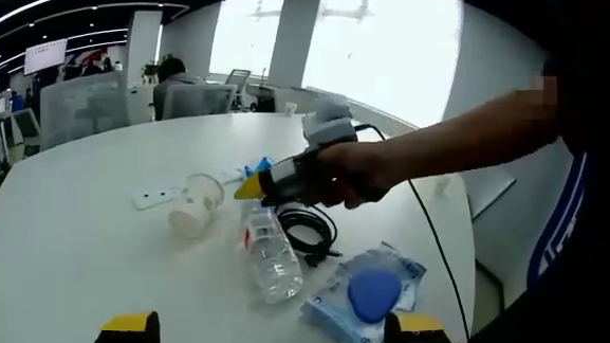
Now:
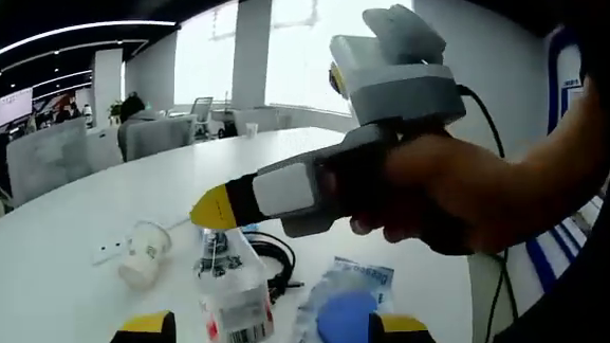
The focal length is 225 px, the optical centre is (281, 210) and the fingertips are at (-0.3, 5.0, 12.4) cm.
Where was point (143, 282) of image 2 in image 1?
[196, 229]
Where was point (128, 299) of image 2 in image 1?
[175, 244]
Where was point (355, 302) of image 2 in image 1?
[384, 281]
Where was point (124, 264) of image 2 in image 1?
[180, 210]
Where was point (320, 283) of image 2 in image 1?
[359, 257]
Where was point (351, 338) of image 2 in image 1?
[373, 305]
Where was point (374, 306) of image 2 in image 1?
[399, 290]
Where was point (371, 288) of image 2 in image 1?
[401, 276]
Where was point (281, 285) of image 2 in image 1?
[323, 251]
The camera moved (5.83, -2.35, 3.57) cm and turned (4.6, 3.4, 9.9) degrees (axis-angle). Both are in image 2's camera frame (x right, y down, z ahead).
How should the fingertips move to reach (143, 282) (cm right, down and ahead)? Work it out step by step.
Match in image 1: (196, 229)
Lens distortion: too large to triangulate
Depth ≈ 26.5 cm
Right of the camera ≈ -19.7 cm
Down from the camera ≈ 10.1 cm
Offset = (right, down, depth) - fingertips = (-19.7, 10.1, 26.5) - (-0.3, 5.0, 12.4) = (-19.4, 5.1, 14.1) cm
Between the fingers? no
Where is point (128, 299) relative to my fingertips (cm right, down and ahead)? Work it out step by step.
Match in image 1: (175, 244)
Lens distortion: too large to triangulate
Depth ≈ 24.9 cm
Right of the camera ≈ -21.9 cm
Down from the camera ≈ 12.6 cm
Offset = (right, down, depth) - fingertips = (-21.9, 12.6, 24.9) - (-0.3, 5.0, 12.4) = (-21.6, 7.6, 12.5) cm
Between the fingers? no
